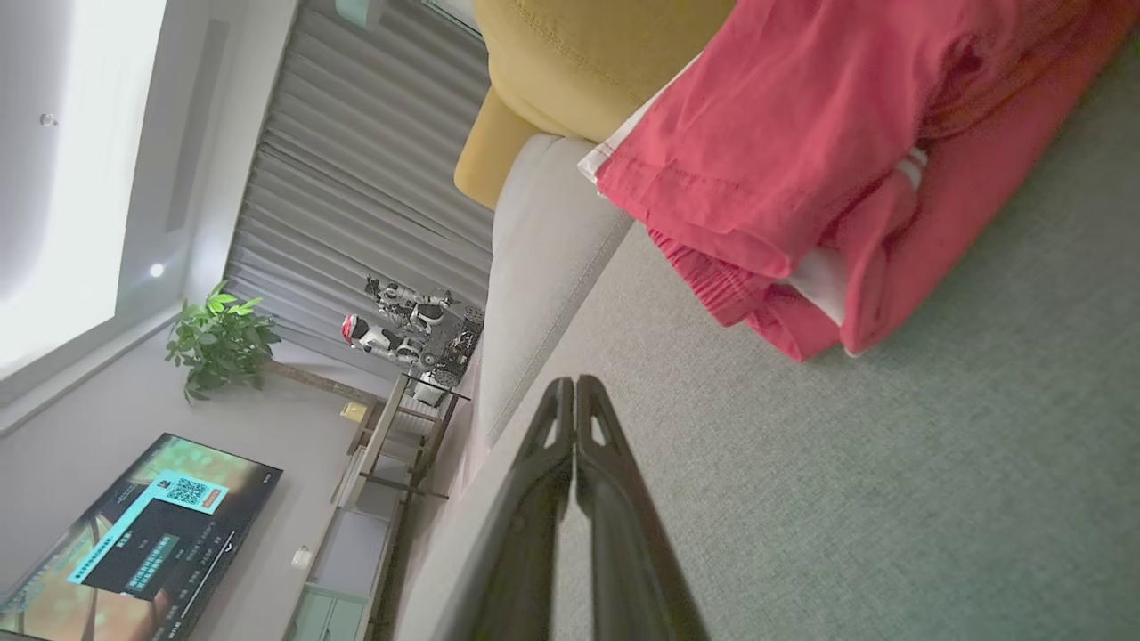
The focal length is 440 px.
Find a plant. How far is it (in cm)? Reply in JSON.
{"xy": [223, 336], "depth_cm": 309.3}
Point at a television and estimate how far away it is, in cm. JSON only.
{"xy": [120, 584], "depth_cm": 192.1}
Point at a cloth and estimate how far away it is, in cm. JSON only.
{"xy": [766, 163], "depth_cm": 15.2}
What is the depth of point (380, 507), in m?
2.715
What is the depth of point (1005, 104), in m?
0.125
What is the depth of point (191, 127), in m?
2.940
